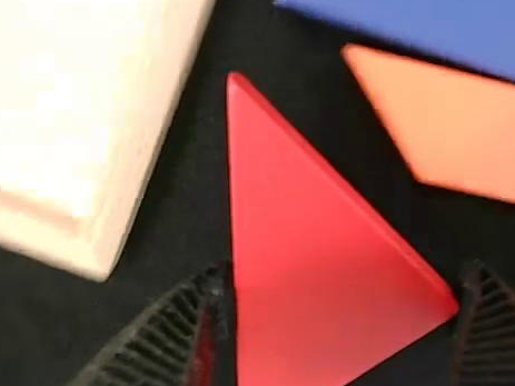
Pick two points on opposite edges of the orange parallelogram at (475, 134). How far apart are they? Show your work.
Physical size ≈ 2.7 cm
Opposite edges: (461, 191), (489, 78)
Size in pixels = sqrt((489 - 461)^2 + (191 - 78)^2) = 116 px
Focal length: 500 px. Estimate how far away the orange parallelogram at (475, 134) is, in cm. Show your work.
Depth = focal length * physical size / size in pixels = 500 * 2.7 / 116 = 11.6 cm
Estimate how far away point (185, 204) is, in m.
0.131
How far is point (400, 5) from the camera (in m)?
0.104
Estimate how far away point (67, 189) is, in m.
0.128
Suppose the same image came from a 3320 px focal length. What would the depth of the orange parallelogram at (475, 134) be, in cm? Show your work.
Depth = focal length * physical size / size in pixels = 3320 * 2.7 / 116 = 77.3 cm
